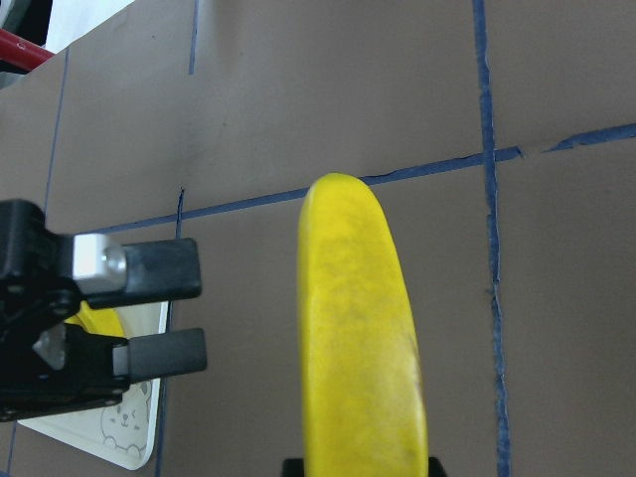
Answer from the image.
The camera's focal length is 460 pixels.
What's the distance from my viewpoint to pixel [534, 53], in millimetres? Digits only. 370
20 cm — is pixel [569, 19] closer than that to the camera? no
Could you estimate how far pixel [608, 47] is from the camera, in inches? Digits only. 13.3
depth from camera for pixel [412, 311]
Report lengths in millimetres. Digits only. 393
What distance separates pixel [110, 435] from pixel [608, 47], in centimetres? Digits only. 69.6
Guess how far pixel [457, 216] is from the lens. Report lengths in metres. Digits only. 0.384
